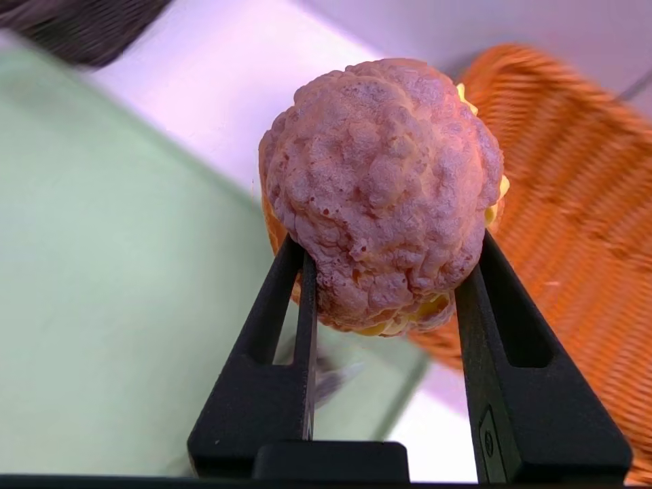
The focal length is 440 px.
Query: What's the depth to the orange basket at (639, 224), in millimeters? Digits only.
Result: 291
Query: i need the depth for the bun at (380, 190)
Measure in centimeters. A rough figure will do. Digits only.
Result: 8
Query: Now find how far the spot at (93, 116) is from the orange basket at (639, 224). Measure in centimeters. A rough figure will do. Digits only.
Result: 39
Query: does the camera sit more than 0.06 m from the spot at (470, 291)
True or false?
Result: true
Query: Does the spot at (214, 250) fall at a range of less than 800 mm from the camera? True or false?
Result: true
